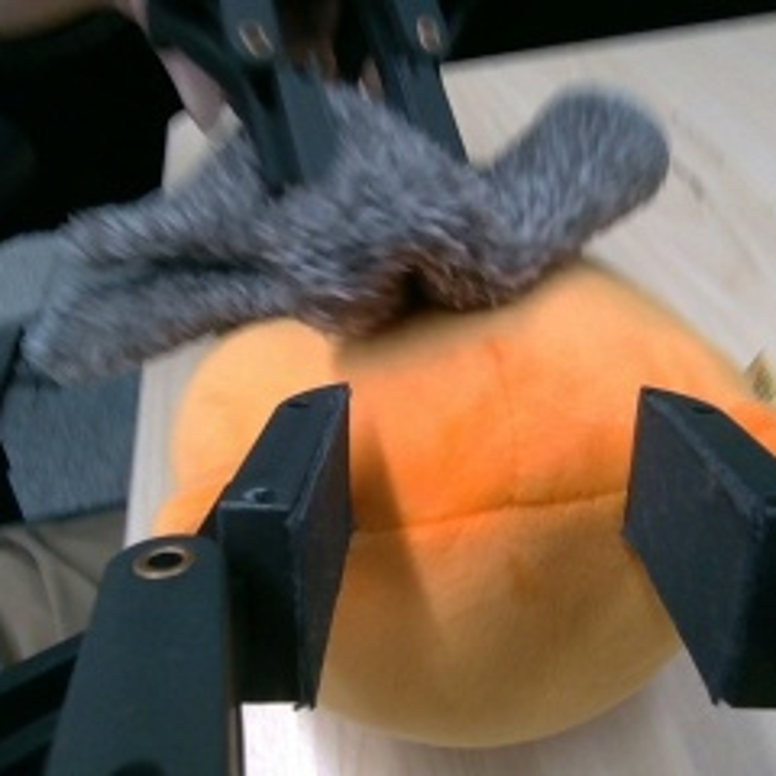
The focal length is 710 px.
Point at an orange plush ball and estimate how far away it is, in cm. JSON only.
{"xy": [502, 625], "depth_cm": 10.3}
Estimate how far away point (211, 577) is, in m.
0.06
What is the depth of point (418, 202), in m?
0.12
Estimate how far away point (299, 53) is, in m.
0.16
